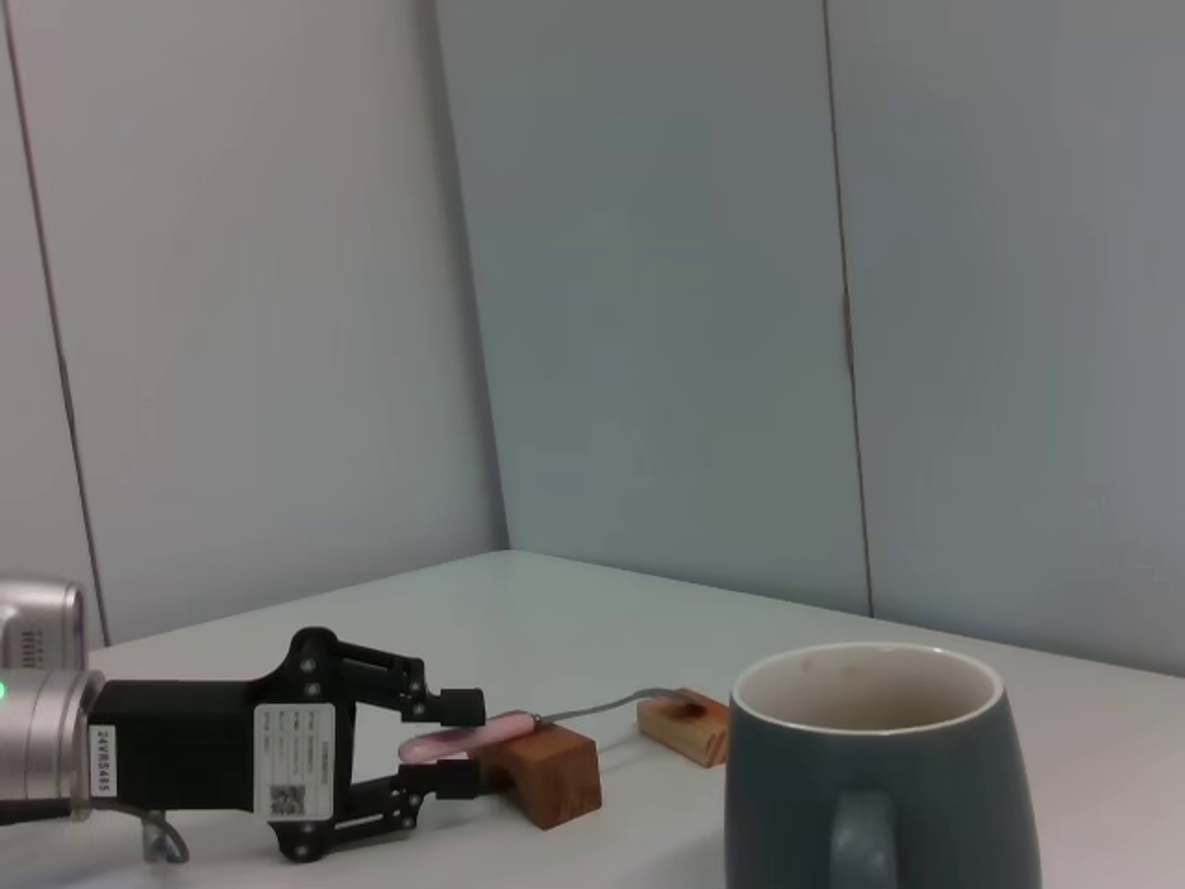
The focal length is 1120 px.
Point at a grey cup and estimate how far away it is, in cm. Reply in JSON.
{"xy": [867, 778], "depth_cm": 29.0}
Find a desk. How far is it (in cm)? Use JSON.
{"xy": [558, 602], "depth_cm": 80.3}
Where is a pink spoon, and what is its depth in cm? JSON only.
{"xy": [537, 719], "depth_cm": 48.4}
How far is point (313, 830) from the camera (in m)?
0.434
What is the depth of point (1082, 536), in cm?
57.1
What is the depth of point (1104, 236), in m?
0.535
